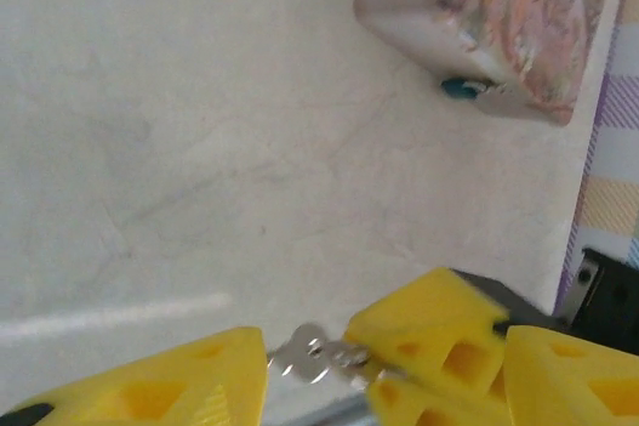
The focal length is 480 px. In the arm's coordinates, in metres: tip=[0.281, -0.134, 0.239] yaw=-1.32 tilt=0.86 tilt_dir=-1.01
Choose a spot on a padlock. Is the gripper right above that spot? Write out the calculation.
Padlock: pixel (462, 87)
Where the gripper would land: (57, 178)
Error right in the image ≈ 0.295 m
Error up in the image ≈ 0.035 m
Image right, in the arm's axes = (cos(yaw), sin(yaw)) = (cos(-1.32), sin(-1.32)) = (0.248, -0.969)
Image up, in the arm's axes = (-sin(yaw), cos(yaw)) = (0.969, 0.248)
Move = error right × image right + error up × image up = 0.295 × (0.248, -0.969) + 0.035 × (0.969, 0.248) = (0.107, -0.277) m
New position = tip + move = (0.281, -0.134) + (0.107, -0.277) = (0.388, -0.411) m
Distance to move = √(0.107² + (-0.277)²) = 0.297 m
Lined up (within 0.02 m)? 0.297 ≥ 0.02, so no
